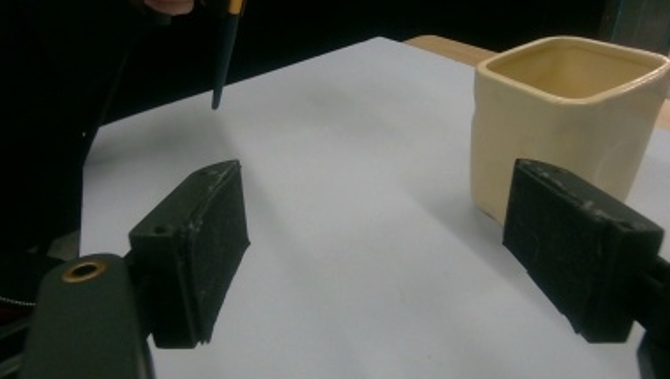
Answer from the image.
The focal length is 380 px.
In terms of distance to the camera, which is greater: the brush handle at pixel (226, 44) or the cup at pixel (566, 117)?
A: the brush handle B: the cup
A: the brush handle
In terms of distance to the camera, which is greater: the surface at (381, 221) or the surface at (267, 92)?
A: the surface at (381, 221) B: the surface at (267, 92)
B: the surface at (267, 92)
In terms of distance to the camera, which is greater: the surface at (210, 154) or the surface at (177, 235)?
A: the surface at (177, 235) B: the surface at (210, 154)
B: the surface at (210, 154)
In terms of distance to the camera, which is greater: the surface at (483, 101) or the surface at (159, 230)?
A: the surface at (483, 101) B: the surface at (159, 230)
A: the surface at (483, 101)
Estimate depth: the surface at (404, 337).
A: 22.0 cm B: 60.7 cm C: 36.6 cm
A: 22.0 cm
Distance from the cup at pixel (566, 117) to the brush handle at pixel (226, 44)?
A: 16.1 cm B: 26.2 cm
B: 26.2 cm
